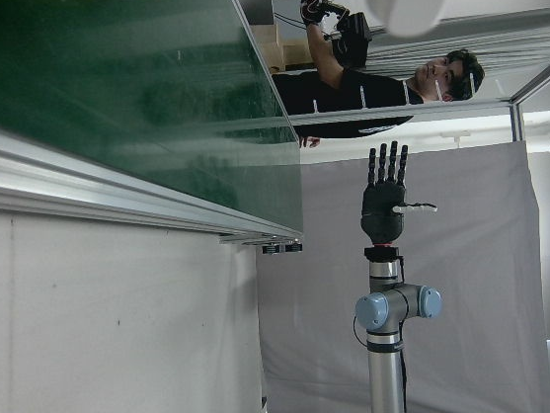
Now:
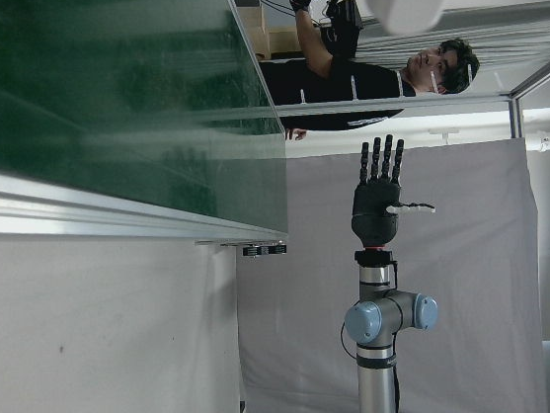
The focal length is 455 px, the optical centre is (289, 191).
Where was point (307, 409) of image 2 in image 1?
[324, 398]
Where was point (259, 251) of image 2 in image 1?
[277, 249]
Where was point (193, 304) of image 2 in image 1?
[218, 297]
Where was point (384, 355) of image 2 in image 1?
[391, 340]
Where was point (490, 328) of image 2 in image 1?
[495, 320]
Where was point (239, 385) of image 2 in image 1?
[260, 376]
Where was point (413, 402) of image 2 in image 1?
[423, 391]
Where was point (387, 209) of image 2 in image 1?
[393, 209]
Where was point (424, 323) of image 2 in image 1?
[428, 312]
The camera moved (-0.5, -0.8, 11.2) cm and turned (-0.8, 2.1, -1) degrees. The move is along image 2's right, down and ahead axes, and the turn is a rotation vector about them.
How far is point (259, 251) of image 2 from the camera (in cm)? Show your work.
In image 1: (277, 249)
Lens distortion: small
Without the rotation = (277, 249) rotated by (0.8, -2.1, 1) degrees = (259, 242)
Shift in y = 242 − 251 = -9 px, too small to triangulate
Depth ≈ 115.0 cm
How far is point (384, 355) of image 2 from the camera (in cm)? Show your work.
In image 1: (391, 340)
Lens distortion: small
Without the rotation = (391, 340) rotated by (0.8, -2.1, 1) degrees = (371, 334)
Shift in y = 334 − 355 = -21 px
Pixels from centre = 334 − 191 = 143 px
Depth = (focal length × move down − pixels from centre × move ahead) ÷ shift = (455 × (-0.8) − 143 × 11.2) ÷ (-21) = (-364 − 1601.6) ÷ (-21) = -1965.6 ÷ (-21) = 93.6 cm
